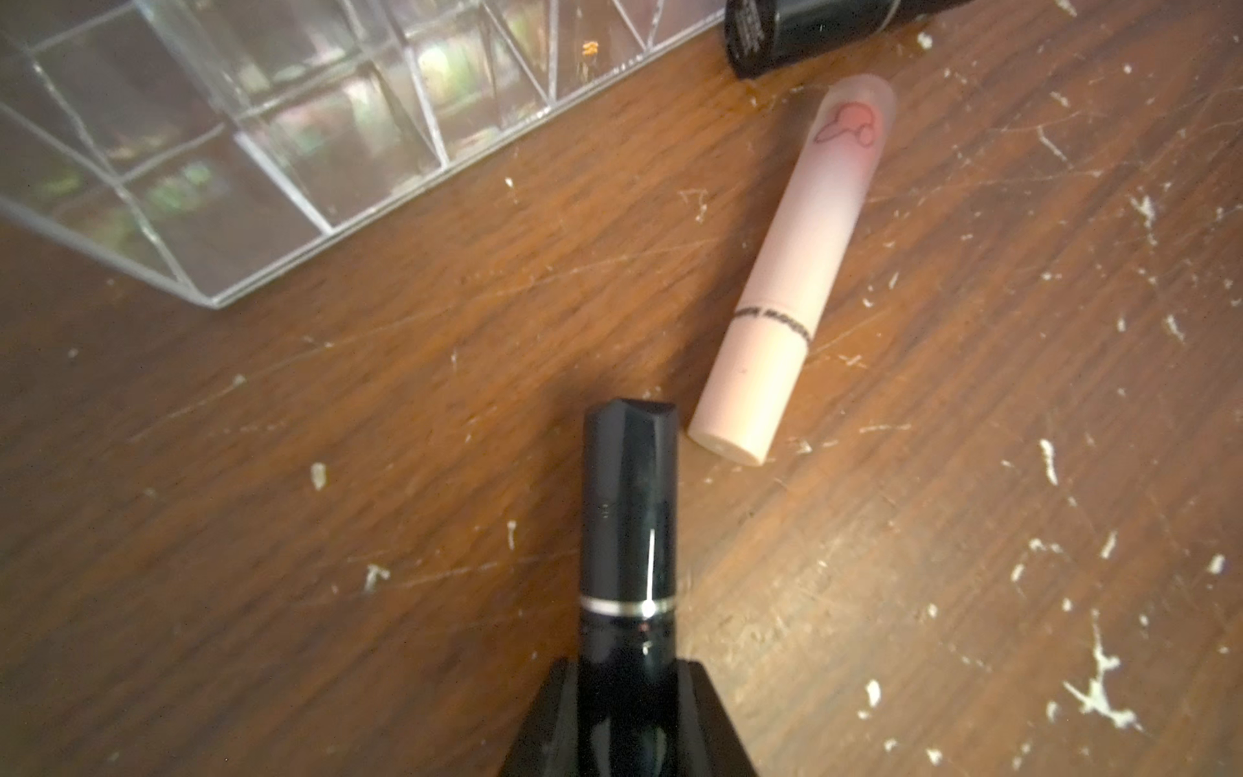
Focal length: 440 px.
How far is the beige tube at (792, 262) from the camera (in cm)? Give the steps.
Physical size ≈ 1.9 cm
Edge pixels: (760, 250), (834, 279)
Size in the image = √((834 - 760)² + (279 - 250)²) = 79 px
Depth = focal length · physical size / size in the image = 440 · 1.9 / 79 = 10.6 cm
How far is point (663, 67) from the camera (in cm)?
11.9
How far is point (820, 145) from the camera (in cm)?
11.1
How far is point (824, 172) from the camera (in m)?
0.108
